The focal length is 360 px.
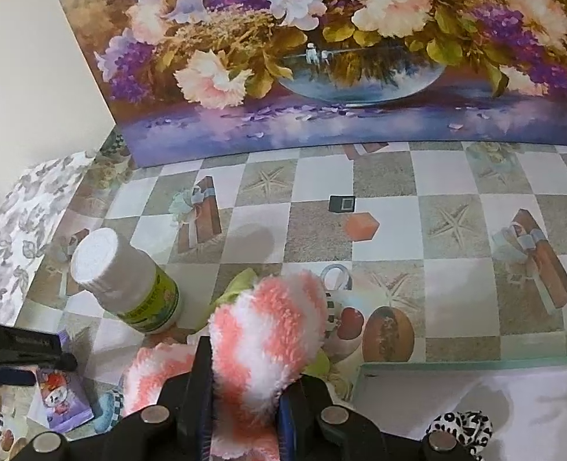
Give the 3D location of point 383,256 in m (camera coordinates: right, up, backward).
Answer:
(0.086, -0.021, -0.297)

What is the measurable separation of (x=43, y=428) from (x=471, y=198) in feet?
1.593

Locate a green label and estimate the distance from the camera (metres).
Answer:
(157, 302), 0.279 metres

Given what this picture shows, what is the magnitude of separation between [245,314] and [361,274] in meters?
0.214

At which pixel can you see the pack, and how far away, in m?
(60, 397), 0.272 m

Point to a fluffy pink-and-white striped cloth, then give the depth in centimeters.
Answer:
(268, 330), 9.0 centimeters

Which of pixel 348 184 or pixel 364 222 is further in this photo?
pixel 348 184

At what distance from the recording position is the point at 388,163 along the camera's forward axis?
357 mm

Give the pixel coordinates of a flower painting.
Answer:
(350, 7)

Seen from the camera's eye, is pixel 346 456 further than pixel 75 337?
No

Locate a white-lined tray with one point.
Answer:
(542,424)

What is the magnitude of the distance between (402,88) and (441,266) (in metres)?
0.183

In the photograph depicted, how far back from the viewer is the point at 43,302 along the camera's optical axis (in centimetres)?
35.1

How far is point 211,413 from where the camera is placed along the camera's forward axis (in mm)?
82

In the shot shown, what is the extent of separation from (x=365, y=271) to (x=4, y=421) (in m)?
0.419

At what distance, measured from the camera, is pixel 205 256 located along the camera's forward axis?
1.143 ft

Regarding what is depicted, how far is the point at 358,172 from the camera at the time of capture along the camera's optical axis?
0.359m

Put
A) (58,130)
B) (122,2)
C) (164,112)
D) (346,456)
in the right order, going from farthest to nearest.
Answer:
(58,130) > (164,112) > (122,2) > (346,456)

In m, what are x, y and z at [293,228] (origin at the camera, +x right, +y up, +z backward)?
(0.010, 0.002, -0.340)

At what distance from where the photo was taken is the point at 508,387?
20.2 centimetres

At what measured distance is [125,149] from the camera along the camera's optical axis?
1.651ft

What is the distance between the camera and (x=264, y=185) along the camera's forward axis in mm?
383
